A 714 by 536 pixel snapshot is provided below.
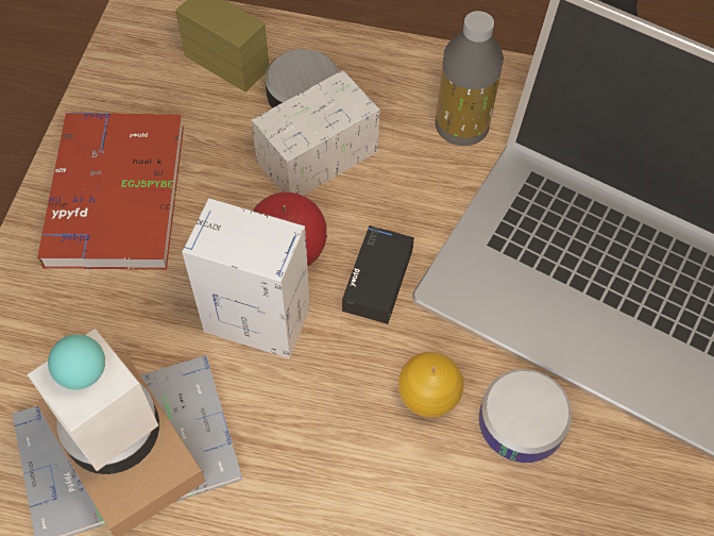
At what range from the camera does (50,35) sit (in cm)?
245.8

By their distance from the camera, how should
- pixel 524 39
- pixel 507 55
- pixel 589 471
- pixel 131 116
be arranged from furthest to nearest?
pixel 524 39
pixel 507 55
pixel 131 116
pixel 589 471

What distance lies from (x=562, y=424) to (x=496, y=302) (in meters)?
0.15

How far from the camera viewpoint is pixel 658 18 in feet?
8.25

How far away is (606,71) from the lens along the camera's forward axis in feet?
3.22

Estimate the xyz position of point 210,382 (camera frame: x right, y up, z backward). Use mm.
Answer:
(-142, -111, -963)

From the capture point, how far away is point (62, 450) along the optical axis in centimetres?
92.7

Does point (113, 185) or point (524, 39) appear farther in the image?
point (524, 39)

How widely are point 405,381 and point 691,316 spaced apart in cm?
31.0

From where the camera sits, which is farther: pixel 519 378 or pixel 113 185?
pixel 113 185

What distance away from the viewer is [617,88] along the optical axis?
0.99 meters

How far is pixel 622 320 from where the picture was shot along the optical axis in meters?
1.00

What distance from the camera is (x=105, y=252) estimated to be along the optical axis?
3.357 feet

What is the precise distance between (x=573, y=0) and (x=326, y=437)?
1.580ft

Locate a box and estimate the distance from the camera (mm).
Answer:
(224, 40), 1102 mm

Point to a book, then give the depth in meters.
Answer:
[113, 193], 1.060 meters

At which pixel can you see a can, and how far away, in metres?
[525, 416], 0.925 metres

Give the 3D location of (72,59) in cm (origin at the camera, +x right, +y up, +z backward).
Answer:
(-69.1, 50.8, -242.1)

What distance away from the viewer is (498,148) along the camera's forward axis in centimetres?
112.3

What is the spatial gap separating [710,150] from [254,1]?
1.75 meters
